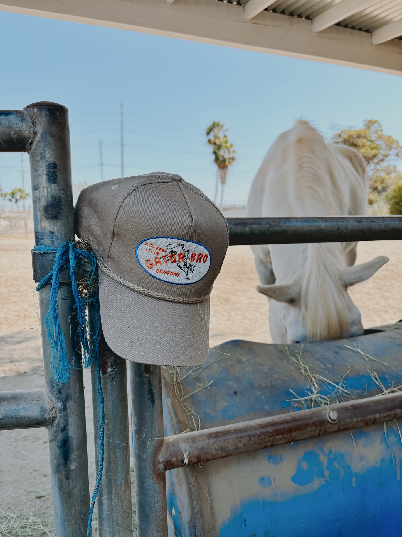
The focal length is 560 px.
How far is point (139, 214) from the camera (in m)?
0.748
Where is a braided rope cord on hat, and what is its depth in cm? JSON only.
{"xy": [149, 291], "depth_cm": 78.0}
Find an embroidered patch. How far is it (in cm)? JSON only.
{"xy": [174, 259], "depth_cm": 77.3}
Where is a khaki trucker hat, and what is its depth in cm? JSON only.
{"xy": [153, 265], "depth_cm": 76.8}
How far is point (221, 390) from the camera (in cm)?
111.1
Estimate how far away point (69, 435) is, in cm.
77.8
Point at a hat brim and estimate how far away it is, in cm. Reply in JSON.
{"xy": [153, 327], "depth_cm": 77.7}
